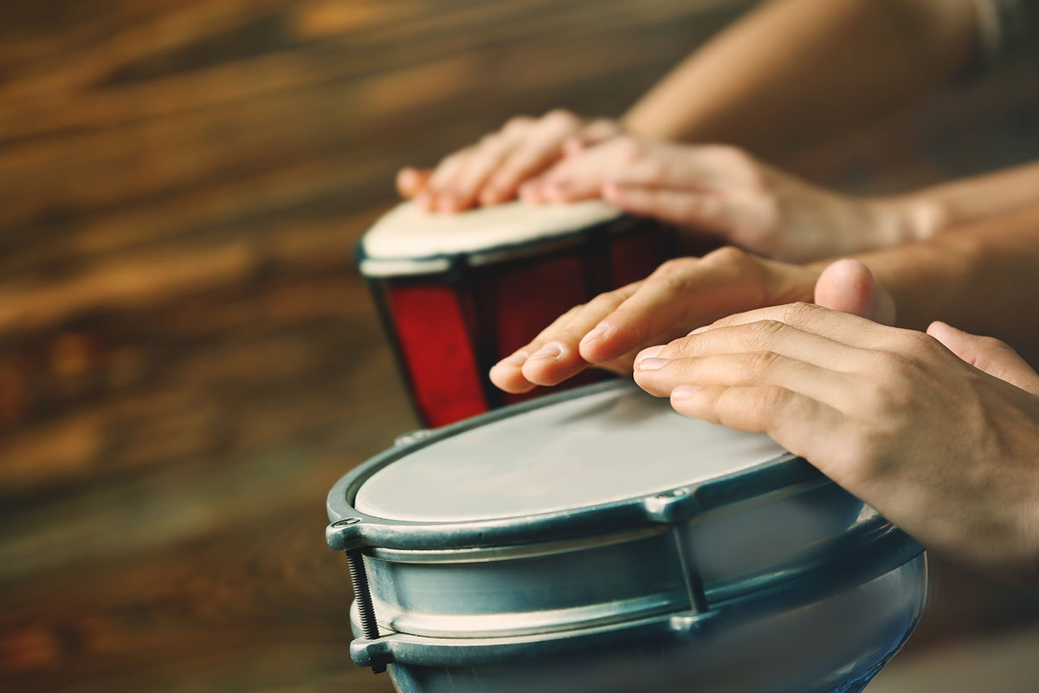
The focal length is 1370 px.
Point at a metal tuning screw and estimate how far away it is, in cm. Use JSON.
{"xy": [364, 599], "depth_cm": 62.7}
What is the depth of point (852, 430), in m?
0.557
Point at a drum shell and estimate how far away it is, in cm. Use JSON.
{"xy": [606, 569], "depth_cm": 57.2}
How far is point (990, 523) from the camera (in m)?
0.573
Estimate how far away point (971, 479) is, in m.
0.569
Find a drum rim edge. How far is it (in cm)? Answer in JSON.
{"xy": [550, 521], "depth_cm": 56.2}
